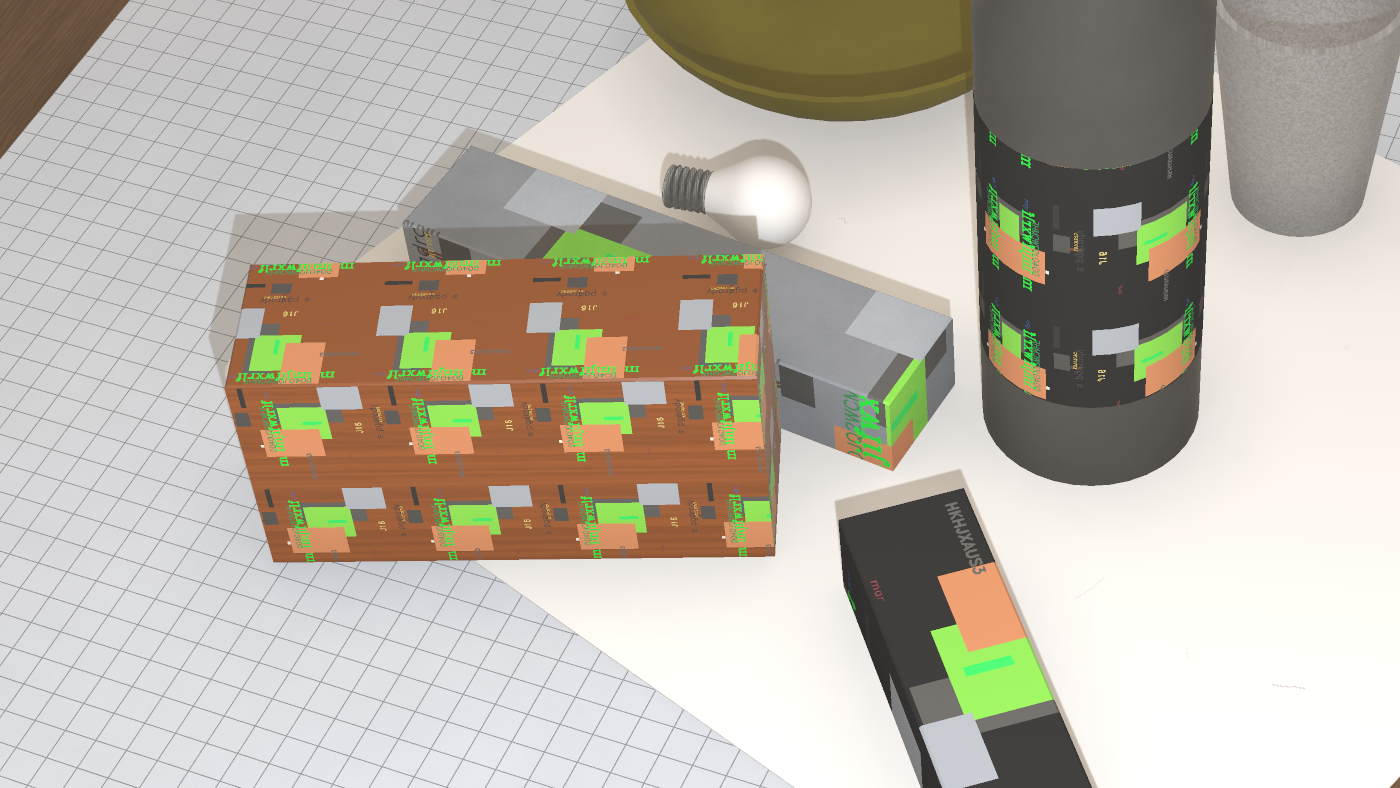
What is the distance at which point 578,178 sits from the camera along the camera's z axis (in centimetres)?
124.1

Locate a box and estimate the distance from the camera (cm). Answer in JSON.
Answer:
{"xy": [510, 408], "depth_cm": 105.5}

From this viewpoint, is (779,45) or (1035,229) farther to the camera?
(779,45)

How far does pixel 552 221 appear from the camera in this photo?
46.24 inches

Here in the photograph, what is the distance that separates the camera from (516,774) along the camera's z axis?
3.451 feet

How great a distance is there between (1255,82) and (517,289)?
27.2cm

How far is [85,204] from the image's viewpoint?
4.119 ft

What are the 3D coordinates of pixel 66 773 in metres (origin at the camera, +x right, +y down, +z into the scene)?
(-0.210, 0.126, 1.067)

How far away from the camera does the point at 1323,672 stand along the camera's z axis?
1.052 m

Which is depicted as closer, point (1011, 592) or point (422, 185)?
point (1011, 592)

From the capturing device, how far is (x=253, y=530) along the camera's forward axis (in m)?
1.133

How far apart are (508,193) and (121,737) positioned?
0.250 m

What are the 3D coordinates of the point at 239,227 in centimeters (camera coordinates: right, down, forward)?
(-17.7, -6.4, 123.9)

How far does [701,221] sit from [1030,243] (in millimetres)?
210

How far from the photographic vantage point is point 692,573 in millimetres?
1102

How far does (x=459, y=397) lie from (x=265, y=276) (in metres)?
0.087

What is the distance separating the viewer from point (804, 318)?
113.0 centimetres

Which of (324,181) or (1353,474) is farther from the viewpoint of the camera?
(324,181)
